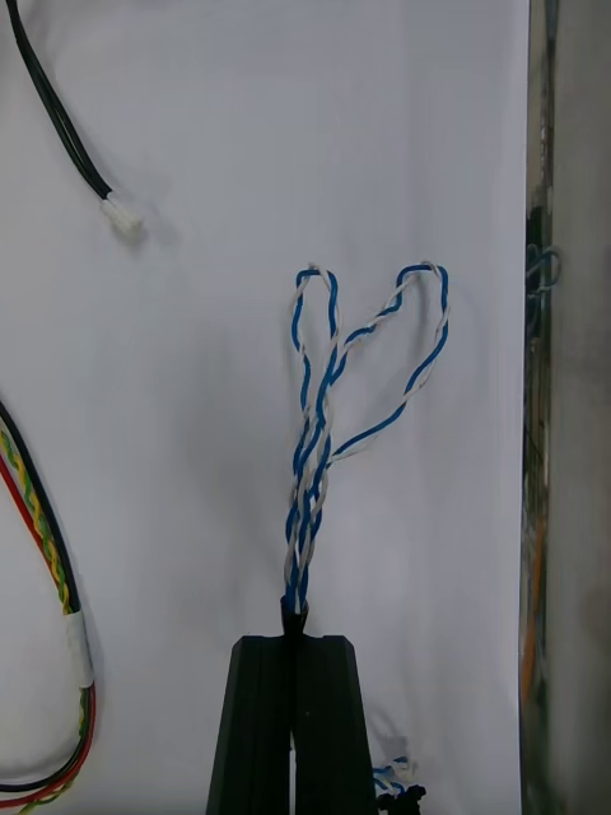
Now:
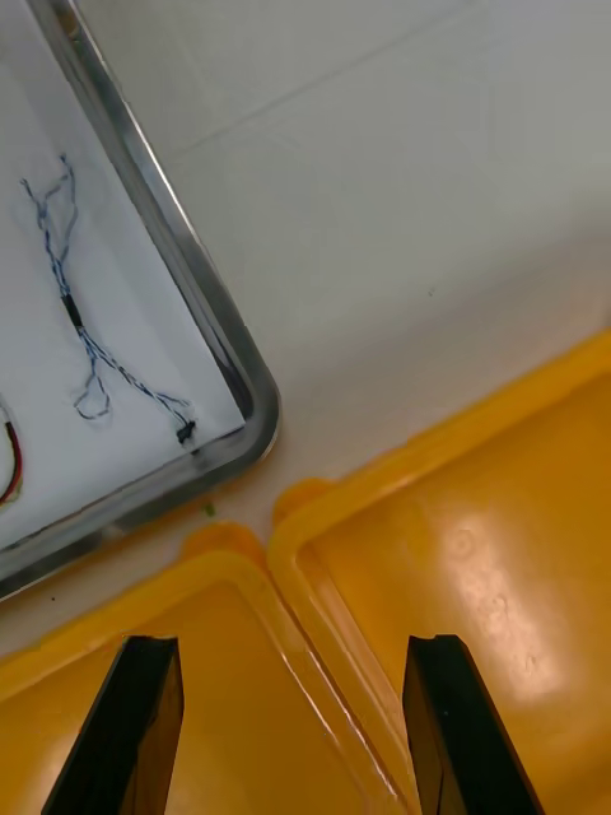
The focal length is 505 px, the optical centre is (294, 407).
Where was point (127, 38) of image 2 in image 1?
out of view
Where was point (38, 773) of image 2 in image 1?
out of view
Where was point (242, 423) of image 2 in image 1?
out of view
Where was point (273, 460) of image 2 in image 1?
out of view
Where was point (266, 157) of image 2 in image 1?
out of view
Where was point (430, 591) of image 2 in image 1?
out of view
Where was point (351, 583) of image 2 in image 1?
out of view
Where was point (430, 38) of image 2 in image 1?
out of view
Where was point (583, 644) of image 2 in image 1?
out of view
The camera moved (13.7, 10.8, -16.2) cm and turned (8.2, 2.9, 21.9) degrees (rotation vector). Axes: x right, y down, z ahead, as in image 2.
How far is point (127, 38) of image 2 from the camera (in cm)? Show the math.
In image 1: out of view, so can't triangulate
Depth by eye ≈ 27.6 cm
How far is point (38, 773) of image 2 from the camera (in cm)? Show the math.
In image 1: out of view, so can't triangulate
Depth by eye ≈ 31.8 cm
